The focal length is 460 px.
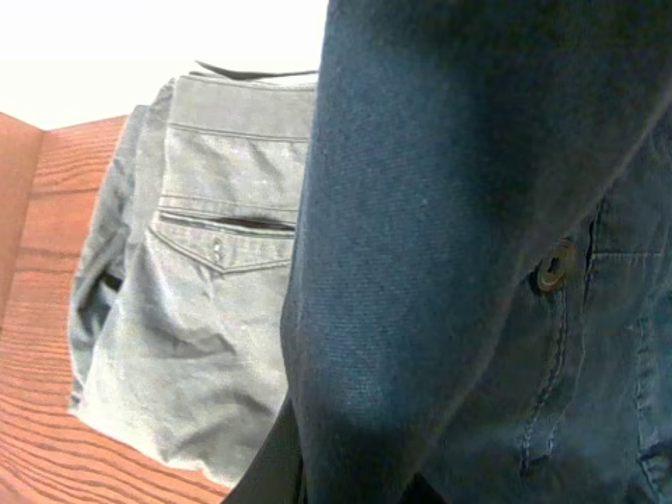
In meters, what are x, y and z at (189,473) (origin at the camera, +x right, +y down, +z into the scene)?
(-0.103, 0.156, 0.316)

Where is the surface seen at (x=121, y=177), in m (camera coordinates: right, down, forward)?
(-0.170, -0.059, 0.357)

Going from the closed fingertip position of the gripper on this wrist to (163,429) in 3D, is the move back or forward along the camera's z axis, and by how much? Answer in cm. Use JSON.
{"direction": "forward", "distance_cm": 18.8}

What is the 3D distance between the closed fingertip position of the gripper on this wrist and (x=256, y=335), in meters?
0.181

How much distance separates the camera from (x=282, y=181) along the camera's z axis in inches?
10.79

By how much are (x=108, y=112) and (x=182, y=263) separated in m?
0.222

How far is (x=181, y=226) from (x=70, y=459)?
235mm

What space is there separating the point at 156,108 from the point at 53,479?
1.048 ft

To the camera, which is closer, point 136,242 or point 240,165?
point 240,165

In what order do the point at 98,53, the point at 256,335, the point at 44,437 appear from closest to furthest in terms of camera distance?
1. the point at 256,335
2. the point at 98,53
3. the point at 44,437

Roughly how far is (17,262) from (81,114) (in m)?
0.171

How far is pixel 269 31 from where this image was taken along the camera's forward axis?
0.899 feet

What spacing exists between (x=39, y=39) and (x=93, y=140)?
0.142m

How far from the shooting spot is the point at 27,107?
43.7cm

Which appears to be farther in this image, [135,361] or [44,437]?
[44,437]

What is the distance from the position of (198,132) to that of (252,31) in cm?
7.2

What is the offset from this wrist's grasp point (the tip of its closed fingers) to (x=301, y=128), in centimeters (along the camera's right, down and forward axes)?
(-1.9, -10.9, 17.9)

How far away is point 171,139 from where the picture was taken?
1.009 ft

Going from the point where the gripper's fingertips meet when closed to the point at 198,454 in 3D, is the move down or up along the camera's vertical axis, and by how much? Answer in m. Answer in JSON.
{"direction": "down", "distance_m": 0.087}

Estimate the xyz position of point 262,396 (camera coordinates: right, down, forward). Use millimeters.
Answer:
(-43, 85, 265)

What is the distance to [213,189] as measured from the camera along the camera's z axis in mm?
292

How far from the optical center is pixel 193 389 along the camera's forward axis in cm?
28.1

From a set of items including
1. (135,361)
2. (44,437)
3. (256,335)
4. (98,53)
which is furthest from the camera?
(44,437)

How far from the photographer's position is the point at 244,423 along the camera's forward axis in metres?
0.266

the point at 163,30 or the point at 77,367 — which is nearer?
the point at 163,30

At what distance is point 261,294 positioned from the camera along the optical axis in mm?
270

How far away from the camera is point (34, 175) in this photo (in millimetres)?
484
